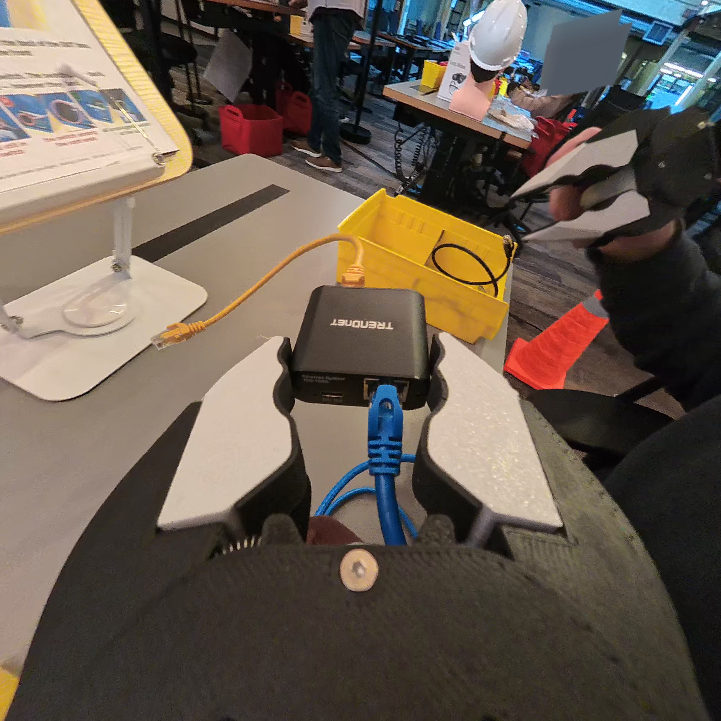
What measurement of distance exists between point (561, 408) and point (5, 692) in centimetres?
51.9

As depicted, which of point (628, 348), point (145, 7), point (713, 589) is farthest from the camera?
point (145, 7)

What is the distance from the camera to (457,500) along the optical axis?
0.064m

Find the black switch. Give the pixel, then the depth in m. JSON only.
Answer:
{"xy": [361, 335], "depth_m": 0.117}

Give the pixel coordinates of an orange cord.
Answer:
(273,273)

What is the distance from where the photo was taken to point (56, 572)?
23.4cm

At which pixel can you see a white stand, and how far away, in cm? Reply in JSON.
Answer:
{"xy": [97, 304], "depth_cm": 38.4}

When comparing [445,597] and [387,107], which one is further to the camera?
[387,107]

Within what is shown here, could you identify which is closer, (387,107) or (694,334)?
(694,334)

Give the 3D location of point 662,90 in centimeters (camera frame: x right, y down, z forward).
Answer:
(452.2, -404.9, 453.4)

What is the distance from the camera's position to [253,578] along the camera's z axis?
0.157 feet

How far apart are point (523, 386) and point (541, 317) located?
26.91 inches

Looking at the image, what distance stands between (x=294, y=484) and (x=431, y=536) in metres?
0.034

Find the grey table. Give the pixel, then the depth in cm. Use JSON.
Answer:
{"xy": [78, 448], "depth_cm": 29.0}

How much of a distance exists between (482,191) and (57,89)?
341.3 centimetres

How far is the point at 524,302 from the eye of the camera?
2019mm

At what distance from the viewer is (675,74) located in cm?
454.8

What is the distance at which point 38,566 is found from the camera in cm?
23.4

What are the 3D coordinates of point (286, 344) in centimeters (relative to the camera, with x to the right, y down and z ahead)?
(-2.9, -0.6, 11.7)

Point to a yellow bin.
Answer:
(409, 253)

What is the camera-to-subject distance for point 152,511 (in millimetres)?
61

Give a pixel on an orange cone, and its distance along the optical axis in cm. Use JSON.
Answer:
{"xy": [554, 343], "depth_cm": 138.3}

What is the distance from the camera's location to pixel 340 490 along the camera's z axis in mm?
318
